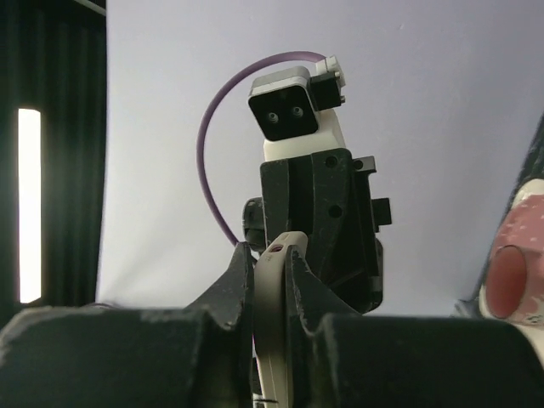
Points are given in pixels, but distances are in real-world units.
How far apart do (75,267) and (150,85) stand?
2.14 metres

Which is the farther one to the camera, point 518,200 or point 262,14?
point 262,14

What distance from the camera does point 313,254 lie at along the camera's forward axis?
0.18 meters

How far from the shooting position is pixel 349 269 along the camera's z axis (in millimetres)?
200

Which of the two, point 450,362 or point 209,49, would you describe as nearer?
point 450,362

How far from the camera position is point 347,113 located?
2.327ft

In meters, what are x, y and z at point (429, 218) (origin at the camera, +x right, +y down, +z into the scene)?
(0.335, 0.023, 0.721)

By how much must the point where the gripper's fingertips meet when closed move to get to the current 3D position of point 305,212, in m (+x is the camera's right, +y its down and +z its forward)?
(0.021, -0.016, 0.066)

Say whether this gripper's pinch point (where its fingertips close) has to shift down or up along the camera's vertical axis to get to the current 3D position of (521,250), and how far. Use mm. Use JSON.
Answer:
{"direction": "down", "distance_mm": 27}

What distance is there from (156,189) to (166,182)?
0.04 meters

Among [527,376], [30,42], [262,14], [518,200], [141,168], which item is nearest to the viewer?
[527,376]

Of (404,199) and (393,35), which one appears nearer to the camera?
(393,35)

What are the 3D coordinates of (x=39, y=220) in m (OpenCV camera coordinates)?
(-1.492, 0.082, 2.083)

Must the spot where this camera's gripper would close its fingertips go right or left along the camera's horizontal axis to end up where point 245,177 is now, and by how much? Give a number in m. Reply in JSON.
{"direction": "left", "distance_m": 0.070}

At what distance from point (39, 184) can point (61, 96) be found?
57.0 centimetres

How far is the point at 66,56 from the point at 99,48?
28.7 cm

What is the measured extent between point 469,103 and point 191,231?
0.69 metres

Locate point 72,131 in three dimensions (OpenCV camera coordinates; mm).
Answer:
(-1364, -513, 2218)

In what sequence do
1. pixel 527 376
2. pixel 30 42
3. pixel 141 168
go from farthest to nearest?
pixel 30 42 → pixel 141 168 → pixel 527 376

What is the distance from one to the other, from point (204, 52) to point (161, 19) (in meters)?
0.13

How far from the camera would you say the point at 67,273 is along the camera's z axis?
7.785 ft

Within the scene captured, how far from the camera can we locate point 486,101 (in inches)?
25.29

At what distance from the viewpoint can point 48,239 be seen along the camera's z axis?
217.7cm

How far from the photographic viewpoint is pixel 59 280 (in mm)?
2317

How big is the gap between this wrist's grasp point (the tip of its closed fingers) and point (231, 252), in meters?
0.72

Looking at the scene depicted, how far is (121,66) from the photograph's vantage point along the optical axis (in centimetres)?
80.5

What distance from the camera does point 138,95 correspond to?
811mm
